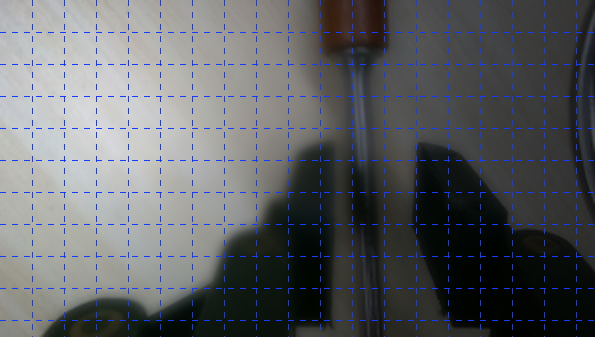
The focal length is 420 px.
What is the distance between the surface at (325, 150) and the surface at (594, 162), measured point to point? The distance is about 0.087 meters.
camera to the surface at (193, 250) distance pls The depth is 0.124 meters.
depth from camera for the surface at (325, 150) 0.092 meters or so.
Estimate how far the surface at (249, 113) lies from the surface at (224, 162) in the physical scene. Estimated: 0.015 meters.
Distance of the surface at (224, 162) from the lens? Roughly 0.121 meters.
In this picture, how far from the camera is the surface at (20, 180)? Maybe 0.122 meters.
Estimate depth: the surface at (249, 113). Close to 0.120 meters.
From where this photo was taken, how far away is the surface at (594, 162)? Maybe 0.118 meters.
